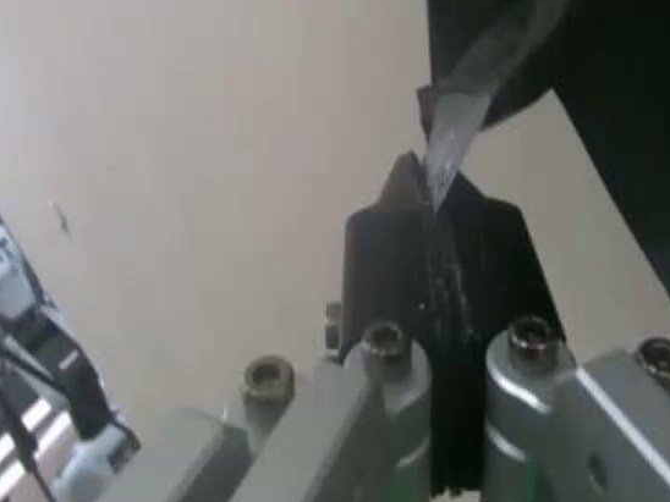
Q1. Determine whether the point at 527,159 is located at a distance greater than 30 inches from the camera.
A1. no

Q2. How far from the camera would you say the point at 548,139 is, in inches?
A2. roughly 17.9 inches

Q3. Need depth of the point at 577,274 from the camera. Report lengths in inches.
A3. roughly 19.3 inches

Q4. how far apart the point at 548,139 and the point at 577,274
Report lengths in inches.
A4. roughly 3.7 inches

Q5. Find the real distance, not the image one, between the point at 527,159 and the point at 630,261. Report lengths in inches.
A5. roughly 3.9 inches

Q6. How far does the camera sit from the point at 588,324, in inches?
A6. roughly 19.8 inches

